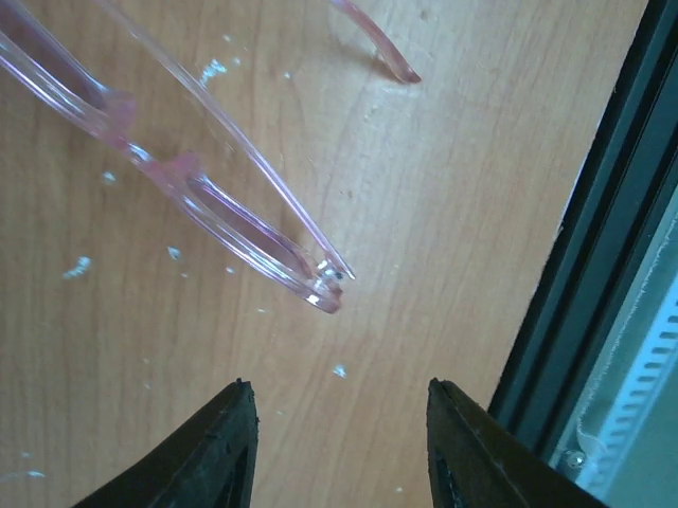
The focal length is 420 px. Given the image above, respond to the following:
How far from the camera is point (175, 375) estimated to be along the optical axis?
0.166m

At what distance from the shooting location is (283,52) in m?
0.139

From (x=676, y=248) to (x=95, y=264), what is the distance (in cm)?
28.3

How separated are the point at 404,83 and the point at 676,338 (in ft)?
0.785

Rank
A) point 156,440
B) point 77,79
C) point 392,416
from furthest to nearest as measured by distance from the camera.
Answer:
point 392,416, point 156,440, point 77,79

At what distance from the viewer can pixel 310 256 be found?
0.168 meters

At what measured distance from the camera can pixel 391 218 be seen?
0.173 m

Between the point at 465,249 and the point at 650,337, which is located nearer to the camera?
the point at 465,249

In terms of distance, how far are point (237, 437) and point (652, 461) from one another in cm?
34.5

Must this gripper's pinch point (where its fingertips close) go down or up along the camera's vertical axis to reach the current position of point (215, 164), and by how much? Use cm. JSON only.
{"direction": "up", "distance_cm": 6.7}

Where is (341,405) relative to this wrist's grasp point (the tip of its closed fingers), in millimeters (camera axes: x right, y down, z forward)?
(2, 37, 103)

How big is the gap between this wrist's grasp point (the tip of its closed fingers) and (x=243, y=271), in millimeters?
81

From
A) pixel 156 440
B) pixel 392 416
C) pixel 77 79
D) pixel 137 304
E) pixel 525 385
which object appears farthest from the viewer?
pixel 525 385

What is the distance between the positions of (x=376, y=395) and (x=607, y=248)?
14.3cm

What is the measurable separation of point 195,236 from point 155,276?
0.069 ft

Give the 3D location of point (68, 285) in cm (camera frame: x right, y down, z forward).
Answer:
(-9.3, 1.0, 14.3)

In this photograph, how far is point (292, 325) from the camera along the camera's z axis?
0.576ft

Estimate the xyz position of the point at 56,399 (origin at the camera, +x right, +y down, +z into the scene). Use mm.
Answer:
(-105, 54, 155)

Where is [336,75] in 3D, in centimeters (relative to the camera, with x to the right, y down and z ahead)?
(0.0, -6.4, 14.7)

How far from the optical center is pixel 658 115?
0.643ft

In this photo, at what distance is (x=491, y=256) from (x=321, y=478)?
5.53 inches

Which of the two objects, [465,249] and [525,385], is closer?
[465,249]

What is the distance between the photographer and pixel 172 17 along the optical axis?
0.126 m

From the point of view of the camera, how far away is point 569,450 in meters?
0.262

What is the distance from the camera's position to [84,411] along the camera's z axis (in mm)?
159

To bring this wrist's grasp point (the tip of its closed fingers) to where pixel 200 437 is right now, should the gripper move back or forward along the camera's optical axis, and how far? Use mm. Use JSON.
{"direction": "back", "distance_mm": 28}

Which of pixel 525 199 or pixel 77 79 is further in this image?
pixel 525 199
